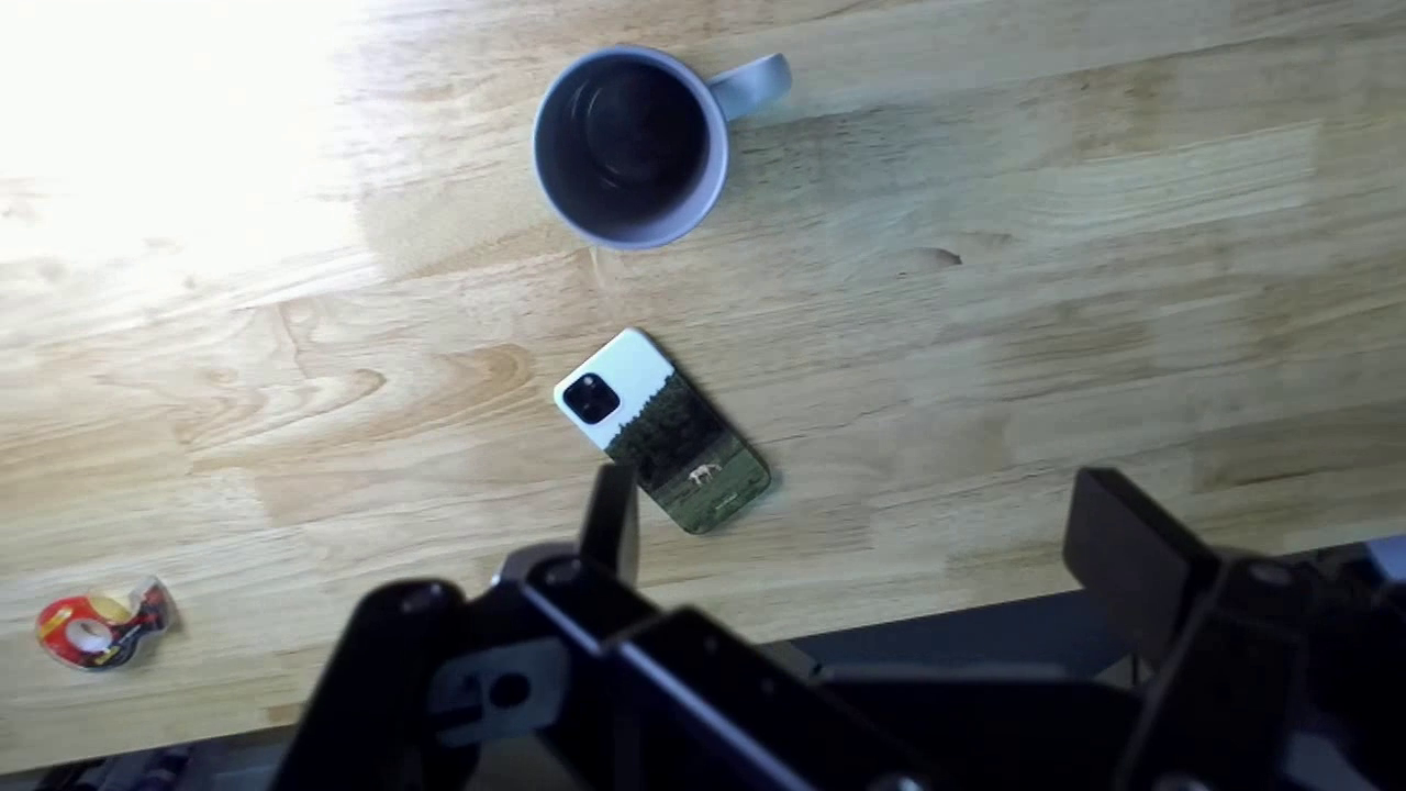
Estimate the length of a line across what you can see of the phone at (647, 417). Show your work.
Physical span: about 15.0 cm
Edge pixels: (592, 357), (737, 514)
Span in pixels = sqrt((737 - 592)^2 + (514 - 357)^2) = 214 px
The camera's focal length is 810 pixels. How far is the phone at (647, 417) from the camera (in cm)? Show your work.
Distance = focal length * physical span / span in pixels = 810 * 15.0 / 214 = 56.8 cm
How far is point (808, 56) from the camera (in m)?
0.452
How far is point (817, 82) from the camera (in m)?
0.458
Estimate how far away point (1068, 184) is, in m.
0.487
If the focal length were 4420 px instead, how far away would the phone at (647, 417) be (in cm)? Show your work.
Distance = focal length * physical span / span in pixels = 4420 * 15.0 / 214 = 309.8 cm
